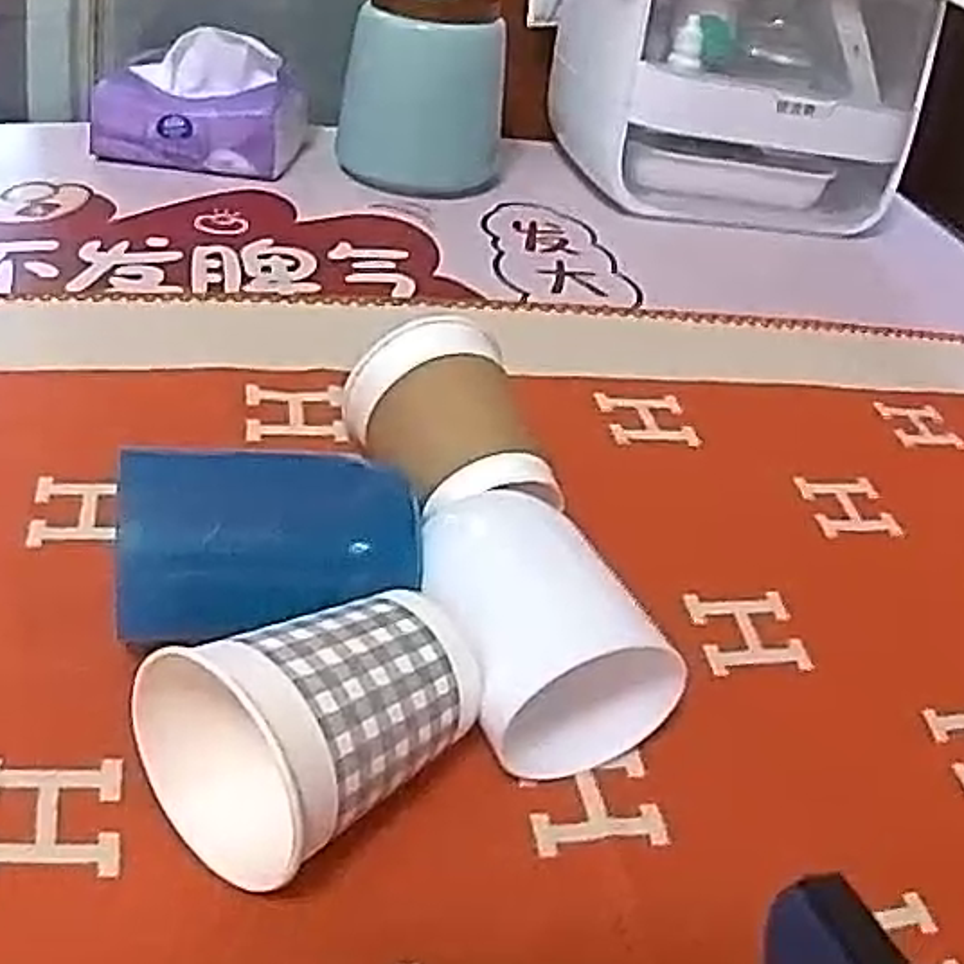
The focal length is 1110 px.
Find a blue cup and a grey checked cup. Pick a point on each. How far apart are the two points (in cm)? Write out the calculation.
Blue cup: at (265, 547), depth ≈ 35.5 cm
Grey checked cup: at (301, 736), depth ≈ 28.3 cm
Difference in the image plane ≈ 5.2 cm
Depth difference = 35.5 - 28.3 = 7.2 cm
Straight-line distance = √(difference in the image plane² + depth difference²) = √(5.2² + 7.2²) = 8.9 cm
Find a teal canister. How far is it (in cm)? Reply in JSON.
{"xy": [421, 89], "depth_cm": 67.9}
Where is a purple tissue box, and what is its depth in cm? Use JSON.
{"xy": [202, 107], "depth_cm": 70.0}
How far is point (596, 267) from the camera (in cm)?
67.0
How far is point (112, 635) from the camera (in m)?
0.389
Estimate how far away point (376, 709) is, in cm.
30.4
